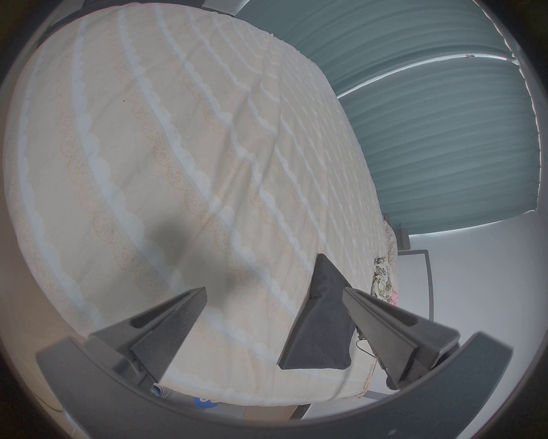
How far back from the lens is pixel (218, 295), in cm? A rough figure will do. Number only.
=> 13
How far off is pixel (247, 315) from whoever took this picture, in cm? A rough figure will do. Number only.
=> 15
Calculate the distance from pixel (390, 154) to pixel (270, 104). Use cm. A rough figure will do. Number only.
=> 152
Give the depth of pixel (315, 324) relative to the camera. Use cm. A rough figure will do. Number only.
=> 21
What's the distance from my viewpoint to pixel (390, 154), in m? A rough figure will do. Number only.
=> 1.14
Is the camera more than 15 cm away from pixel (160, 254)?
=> No
